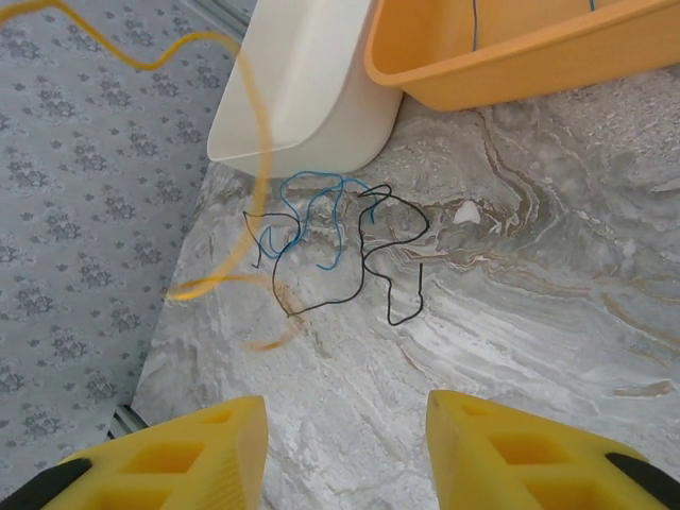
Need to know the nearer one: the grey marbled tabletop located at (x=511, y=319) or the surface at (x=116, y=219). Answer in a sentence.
Of the grey marbled tabletop located at (x=511, y=319) and the surface at (x=116, y=219), the shallower in depth is the grey marbled tabletop located at (x=511, y=319).

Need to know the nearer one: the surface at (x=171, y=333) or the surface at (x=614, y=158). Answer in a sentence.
Of the surface at (x=171, y=333) and the surface at (x=614, y=158), the shallower in depth is the surface at (x=614, y=158).

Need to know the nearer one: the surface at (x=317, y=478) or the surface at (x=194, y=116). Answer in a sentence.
Of the surface at (x=317, y=478) and the surface at (x=194, y=116), the shallower in depth is the surface at (x=317, y=478).

